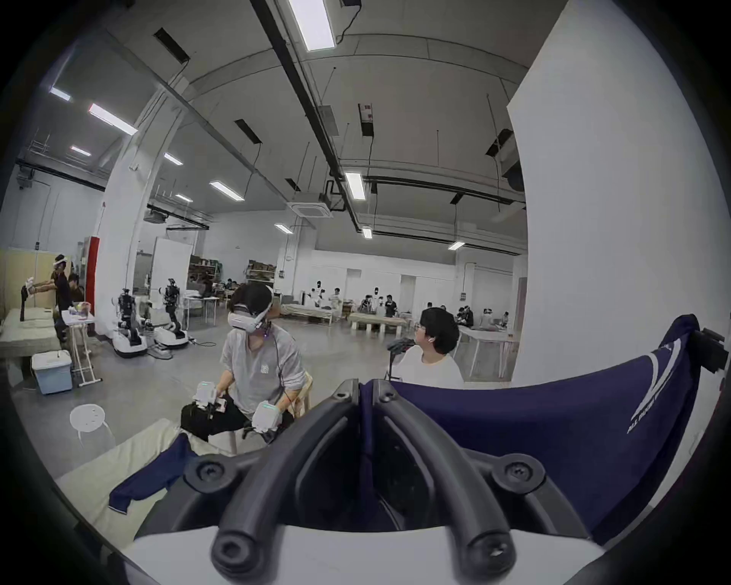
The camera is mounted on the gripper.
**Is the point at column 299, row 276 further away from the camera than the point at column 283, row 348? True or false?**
true

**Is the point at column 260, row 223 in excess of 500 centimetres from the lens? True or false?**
true

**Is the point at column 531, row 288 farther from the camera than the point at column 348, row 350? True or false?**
false

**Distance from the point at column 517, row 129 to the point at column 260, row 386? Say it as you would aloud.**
two hundred fifty-two centimetres

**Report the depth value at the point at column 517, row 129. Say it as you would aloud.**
one hundred nine centimetres

